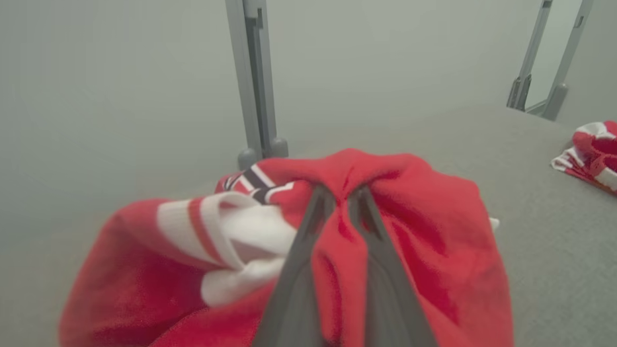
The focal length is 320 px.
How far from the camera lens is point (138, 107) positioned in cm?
56.0

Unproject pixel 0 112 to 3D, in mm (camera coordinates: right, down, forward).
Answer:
(-420, -84, 474)

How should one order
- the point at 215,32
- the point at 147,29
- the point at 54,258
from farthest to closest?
the point at 215,32
the point at 147,29
the point at 54,258

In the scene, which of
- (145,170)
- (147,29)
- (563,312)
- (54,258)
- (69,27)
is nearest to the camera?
(563,312)

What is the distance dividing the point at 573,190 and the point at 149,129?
2.059 ft

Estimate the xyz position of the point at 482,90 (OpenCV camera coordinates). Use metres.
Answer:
(0.592, -0.284, 1.038)

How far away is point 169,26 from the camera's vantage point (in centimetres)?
52.7

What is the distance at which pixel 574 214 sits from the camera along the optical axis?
11.37 inches

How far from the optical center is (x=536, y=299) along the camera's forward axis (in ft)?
0.714

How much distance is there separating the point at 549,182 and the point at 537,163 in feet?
0.146

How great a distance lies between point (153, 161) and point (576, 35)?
122.2 cm

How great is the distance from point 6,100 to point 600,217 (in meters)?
0.737

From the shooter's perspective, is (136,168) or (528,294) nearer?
(528,294)

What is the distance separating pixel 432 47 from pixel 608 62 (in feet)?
1.841

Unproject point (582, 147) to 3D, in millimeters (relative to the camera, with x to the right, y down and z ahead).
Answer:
(324, -30, 344)

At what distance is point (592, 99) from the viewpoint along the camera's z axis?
35.59 inches

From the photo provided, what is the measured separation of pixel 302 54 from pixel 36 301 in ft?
1.858

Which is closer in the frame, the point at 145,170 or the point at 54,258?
the point at 54,258

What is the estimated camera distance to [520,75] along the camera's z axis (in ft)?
3.610

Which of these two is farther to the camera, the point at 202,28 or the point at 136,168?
the point at 136,168

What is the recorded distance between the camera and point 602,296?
216 millimetres

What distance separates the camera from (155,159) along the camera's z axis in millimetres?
616

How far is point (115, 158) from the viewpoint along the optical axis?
0.580 metres
